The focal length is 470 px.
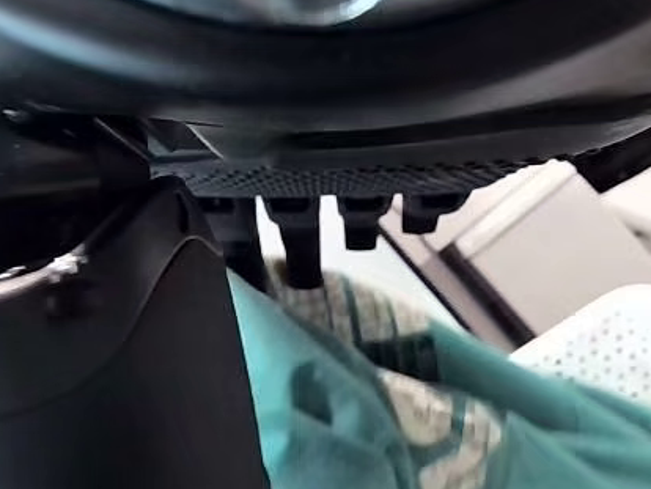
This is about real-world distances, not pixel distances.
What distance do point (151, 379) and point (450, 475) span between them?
113 mm

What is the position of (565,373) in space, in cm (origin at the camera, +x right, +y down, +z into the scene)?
(16.9, 9.2, 35.2)

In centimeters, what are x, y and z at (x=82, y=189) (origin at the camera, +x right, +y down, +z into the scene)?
(-3.2, -0.7, 5.9)

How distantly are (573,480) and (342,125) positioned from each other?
0.518 ft

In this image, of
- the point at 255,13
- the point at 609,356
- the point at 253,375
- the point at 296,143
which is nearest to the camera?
the point at 255,13

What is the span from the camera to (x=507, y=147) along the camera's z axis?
7.5 cm

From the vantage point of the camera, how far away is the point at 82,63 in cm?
5.1

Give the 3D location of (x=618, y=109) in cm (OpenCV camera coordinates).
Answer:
(4.0, -1.8, 6.8)

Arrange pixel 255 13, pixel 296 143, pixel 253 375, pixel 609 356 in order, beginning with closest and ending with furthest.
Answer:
pixel 255 13 → pixel 296 143 → pixel 253 375 → pixel 609 356

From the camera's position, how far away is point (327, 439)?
0.116 m

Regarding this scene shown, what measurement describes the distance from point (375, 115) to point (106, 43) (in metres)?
0.032

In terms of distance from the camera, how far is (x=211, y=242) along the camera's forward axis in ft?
0.251

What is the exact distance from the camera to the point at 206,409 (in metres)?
0.071

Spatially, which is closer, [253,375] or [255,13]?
[255,13]

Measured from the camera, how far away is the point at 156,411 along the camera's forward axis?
0.196 feet

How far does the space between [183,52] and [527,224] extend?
2.002ft

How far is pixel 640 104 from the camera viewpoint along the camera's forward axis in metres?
0.068

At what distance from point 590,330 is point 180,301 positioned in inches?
13.73

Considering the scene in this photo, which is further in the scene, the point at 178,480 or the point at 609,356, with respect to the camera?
the point at 609,356

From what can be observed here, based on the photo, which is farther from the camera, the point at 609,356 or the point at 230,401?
the point at 609,356

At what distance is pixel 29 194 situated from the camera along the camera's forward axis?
58mm

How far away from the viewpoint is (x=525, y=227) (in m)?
0.604
